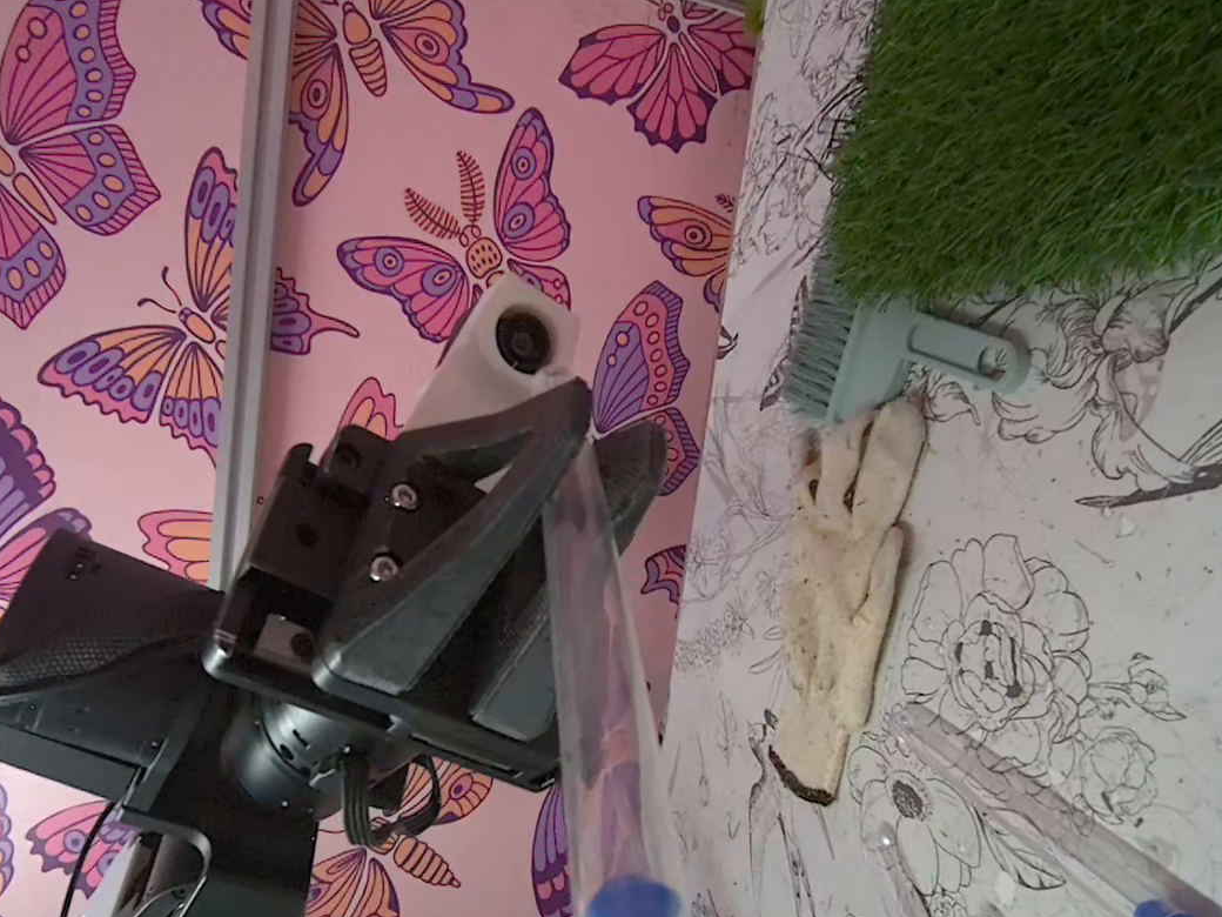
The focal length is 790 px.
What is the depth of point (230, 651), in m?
0.188
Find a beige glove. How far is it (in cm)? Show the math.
Position in the image: (841, 529)
Endpoints: (798, 790), (868, 416)
Span in pixels = √((868 − 798)² + (790 − 416)²) = 380 px
Physical span ≈ 20.4 cm
Depth = focal length × physical span / span in pixels = 790 × 20.4 / 380 = 42.4 cm
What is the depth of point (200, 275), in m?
0.663
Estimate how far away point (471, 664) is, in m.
0.197
